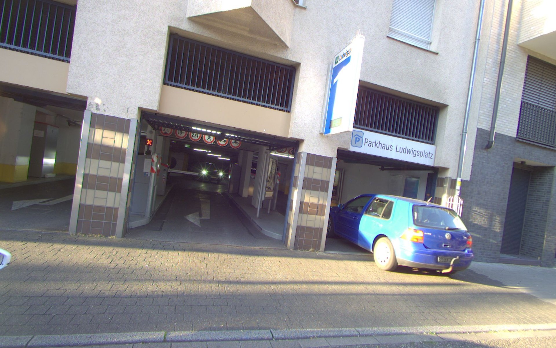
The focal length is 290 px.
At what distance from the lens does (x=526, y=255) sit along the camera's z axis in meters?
8.80

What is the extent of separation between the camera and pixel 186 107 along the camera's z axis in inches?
214

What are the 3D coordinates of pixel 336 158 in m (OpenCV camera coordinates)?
(1.24, -0.49, 6.21)

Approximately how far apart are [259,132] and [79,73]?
127 inches

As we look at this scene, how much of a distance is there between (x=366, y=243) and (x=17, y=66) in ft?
23.1

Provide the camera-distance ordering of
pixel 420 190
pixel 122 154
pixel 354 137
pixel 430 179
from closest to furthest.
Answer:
pixel 122 154
pixel 354 137
pixel 430 179
pixel 420 190

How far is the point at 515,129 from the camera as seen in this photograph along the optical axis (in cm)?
779

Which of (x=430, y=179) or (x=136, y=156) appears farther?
(x=430, y=179)

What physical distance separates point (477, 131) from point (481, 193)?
1.57m

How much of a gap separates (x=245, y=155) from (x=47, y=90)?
31.3 ft

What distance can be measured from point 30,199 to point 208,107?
17.8 feet

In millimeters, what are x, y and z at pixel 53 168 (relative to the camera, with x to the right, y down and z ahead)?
(-9141, -504, 11577)

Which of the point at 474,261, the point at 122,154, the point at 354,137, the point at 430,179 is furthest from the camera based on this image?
the point at 430,179

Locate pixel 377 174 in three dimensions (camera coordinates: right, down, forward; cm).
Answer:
(358, -27, 1038)

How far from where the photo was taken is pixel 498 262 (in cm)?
785

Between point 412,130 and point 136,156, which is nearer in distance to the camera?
point 136,156

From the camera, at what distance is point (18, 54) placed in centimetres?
466

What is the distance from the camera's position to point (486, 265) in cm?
748

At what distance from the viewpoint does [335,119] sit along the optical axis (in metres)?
5.53

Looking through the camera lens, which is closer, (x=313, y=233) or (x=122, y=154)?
(x=122, y=154)

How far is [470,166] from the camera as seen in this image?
7.39 m

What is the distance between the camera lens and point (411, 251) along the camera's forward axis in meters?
5.08

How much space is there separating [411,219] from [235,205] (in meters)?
7.31
